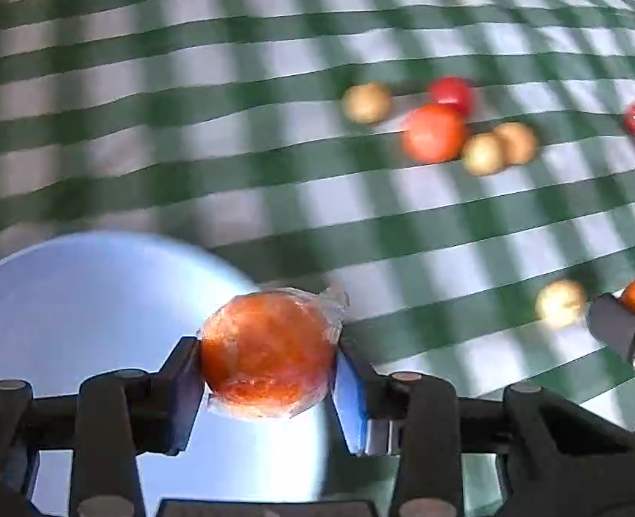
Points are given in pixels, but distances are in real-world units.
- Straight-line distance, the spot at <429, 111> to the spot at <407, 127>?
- 1.8 cm
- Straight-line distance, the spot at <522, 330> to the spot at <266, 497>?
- 17.2 cm
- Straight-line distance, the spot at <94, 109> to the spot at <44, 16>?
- 10.3 cm
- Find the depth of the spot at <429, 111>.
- 32.8 cm
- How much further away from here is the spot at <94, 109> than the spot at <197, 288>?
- 5.0 cm
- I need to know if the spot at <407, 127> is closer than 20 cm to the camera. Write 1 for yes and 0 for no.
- 0
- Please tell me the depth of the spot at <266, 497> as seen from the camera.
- 23.3 cm
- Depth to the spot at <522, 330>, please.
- 30.5 cm
